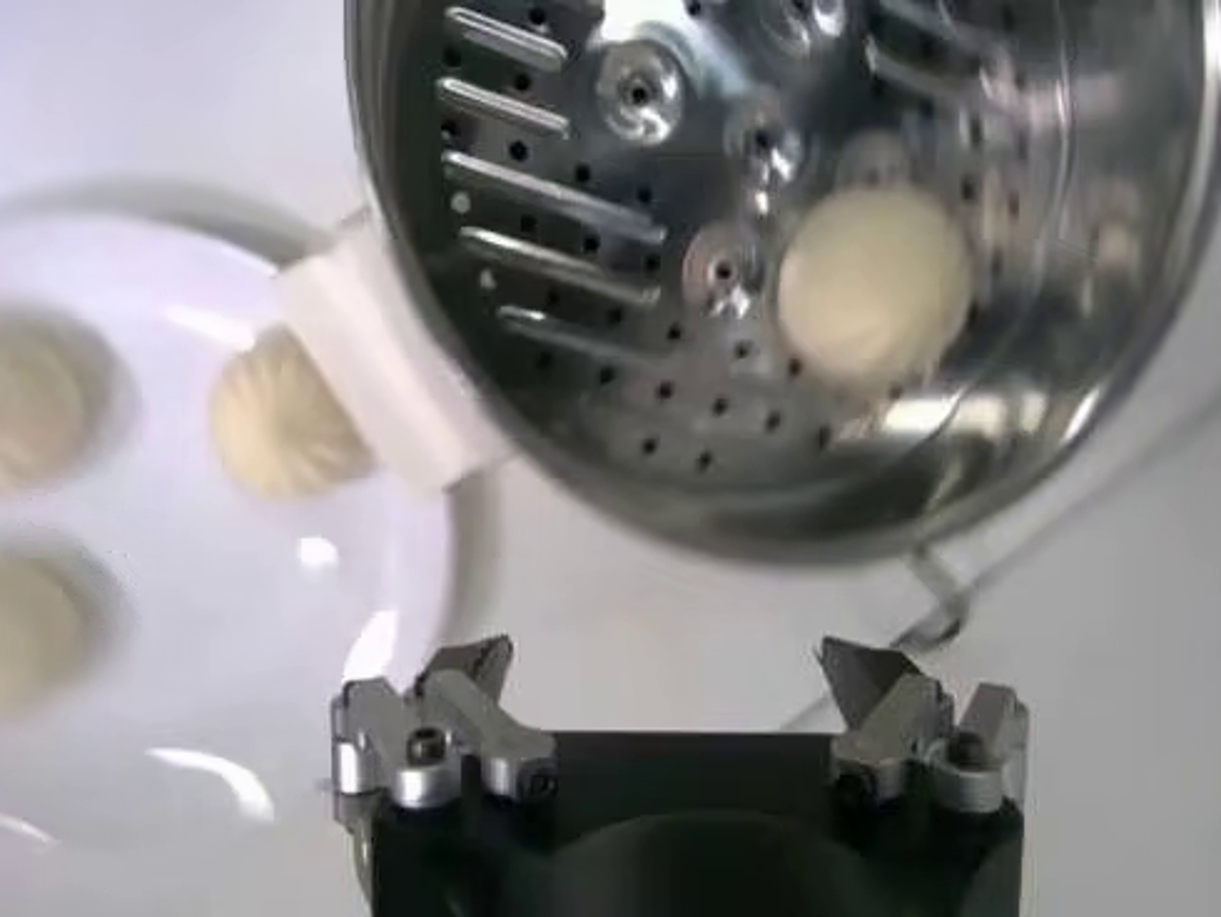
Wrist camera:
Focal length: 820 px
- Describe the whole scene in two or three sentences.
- A white plate on the left holds several pale, round buns, while a shiny metal steamer with a perforated base at the upper right contains a single bun. The black and silver jaws of an open gripper reach in from the bottom edge. Everything sits on a plain white surface.
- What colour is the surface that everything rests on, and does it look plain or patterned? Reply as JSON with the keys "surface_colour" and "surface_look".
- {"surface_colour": "white", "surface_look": "plain"}
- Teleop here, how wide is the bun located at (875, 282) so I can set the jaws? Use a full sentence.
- The bun located at (875, 282) measures 7.2 centimeters across.
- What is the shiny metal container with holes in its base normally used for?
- It is normally used for steaming food.
